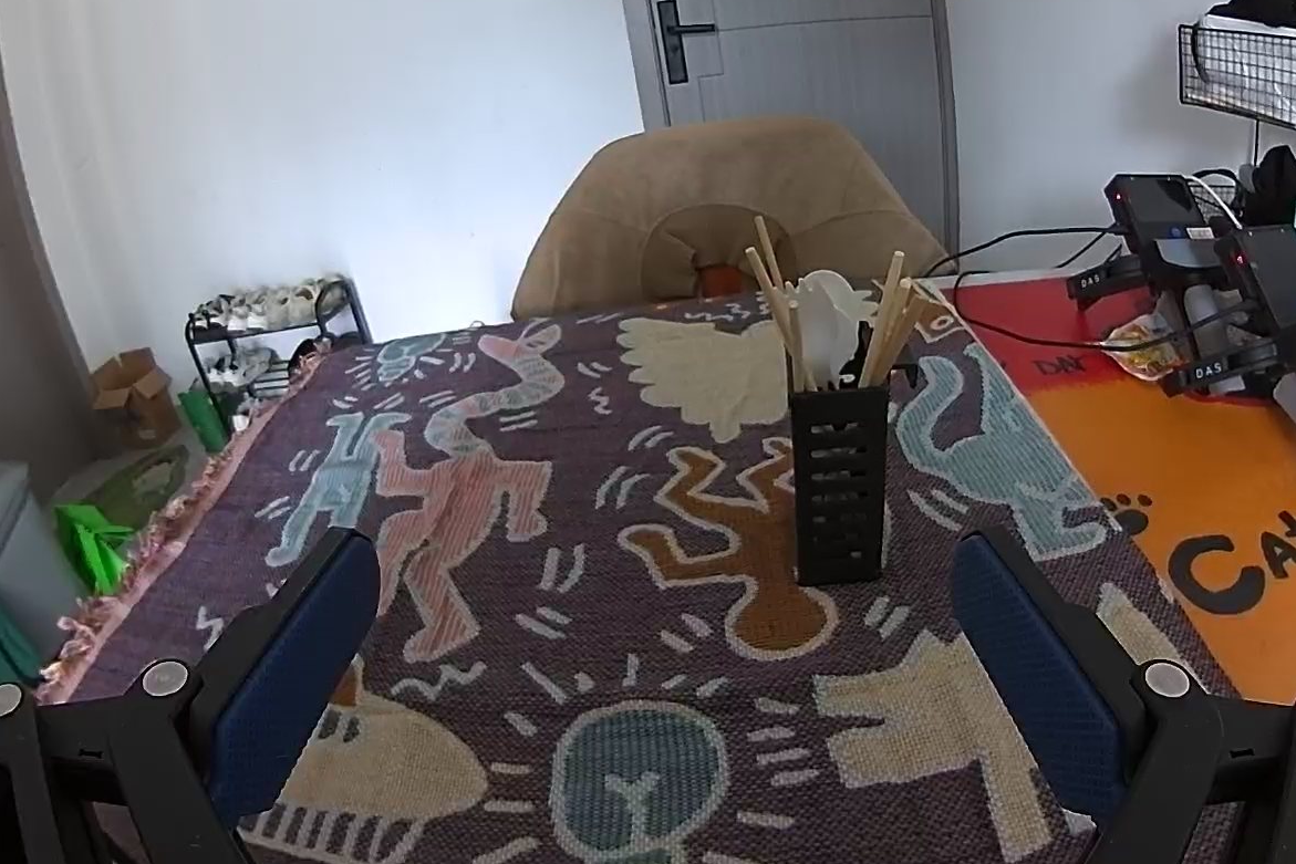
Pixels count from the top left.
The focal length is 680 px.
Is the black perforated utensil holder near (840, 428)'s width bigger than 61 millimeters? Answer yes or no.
no
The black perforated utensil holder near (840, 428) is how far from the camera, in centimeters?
about 30.6 centimeters
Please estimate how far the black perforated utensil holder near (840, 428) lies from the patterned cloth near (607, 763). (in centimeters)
about 18.9 centimeters
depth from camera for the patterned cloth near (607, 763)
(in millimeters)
about 263 millimeters
